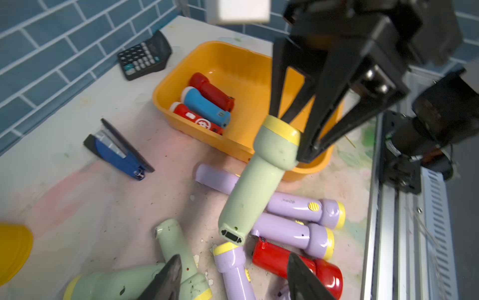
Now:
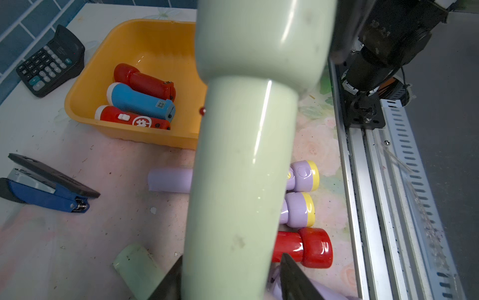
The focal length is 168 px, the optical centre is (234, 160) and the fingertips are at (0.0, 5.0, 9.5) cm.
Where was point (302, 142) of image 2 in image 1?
[334, 183]
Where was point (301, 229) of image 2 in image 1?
[316, 259]
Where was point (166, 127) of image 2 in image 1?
[220, 133]
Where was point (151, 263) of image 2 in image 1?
[183, 240]
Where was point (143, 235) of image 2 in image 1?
[179, 215]
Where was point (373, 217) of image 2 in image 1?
[388, 275]
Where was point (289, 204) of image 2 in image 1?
[311, 232]
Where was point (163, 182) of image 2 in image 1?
[208, 178]
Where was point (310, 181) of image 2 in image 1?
[335, 220]
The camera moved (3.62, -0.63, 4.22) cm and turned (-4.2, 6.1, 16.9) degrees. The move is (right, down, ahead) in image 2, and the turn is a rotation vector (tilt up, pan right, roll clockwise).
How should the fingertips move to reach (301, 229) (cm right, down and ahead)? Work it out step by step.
Match in image 1: (316, 259)
Lens distortion: small, but non-square pixels can throw off triangulation
Depth ≈ 22.2 cm
Right of the camera ≈ 8.9 cm
Down from the camera ≈ 8.5 cm
Offset = (right, down, depth) - fingertips = (8.9, 8.5, 22.2) - (0.0, 5.0, 9.5) = (8.9, 3.5, 12.7) cm
Between the fingers? no
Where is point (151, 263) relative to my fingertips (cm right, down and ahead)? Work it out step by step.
Match in image 1: (183, 240)
Lens distortion: small
Without the rotation = (183, 240) rotated by (4.2, -6.1, -16.9) degrees = (189, 241)
Disparity in x = 189 - 151 = 38 px
Pixels from centre = 189 - 234 = -45 px
Depth = (focal length * move right - pixels from centre * move ahead) / disparity = (168 * 3.62 - (-45) * 4.22) / 38 = (608.16 - (-189.9)) / 38 = 798.06 / 38 = 21.0 cm
Right of the camera ≈ -10.3 cm
Down from the camera ≈ 12.0 cm
Offset = (right, down, depth) - fingertips = (-10.3, 12.0, 21.0) - (0.0, 5.0, 9.5) = (-10.3, 7.0, 11.5) cm
Between the fingers? no
